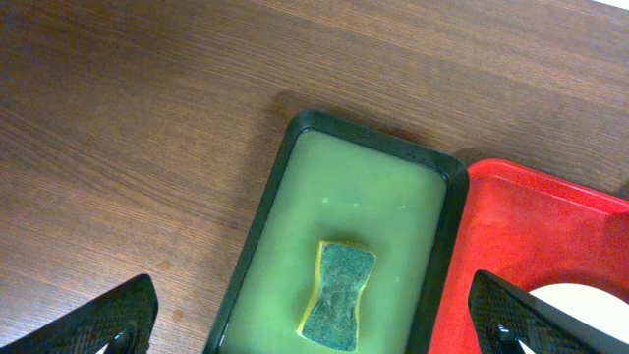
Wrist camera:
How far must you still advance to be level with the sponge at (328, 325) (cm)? 13.3
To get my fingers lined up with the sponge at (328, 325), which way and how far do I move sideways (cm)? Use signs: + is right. 1.3
